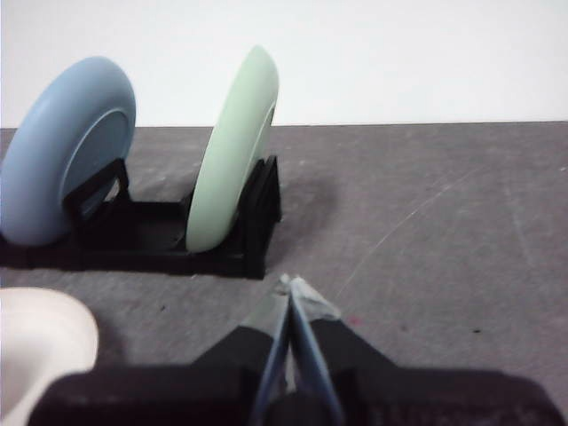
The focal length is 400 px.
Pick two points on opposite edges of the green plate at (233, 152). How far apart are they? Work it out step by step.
Actual span ~ 17.6 cm
Edge pixels: (196, 251), (269, 56)
Span in pixels = sqrt((269 - 196)**2 + (251 - 56)**2) = 208 px
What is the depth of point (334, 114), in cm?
76.1
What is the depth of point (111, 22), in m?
0.738
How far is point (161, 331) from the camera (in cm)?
31.7
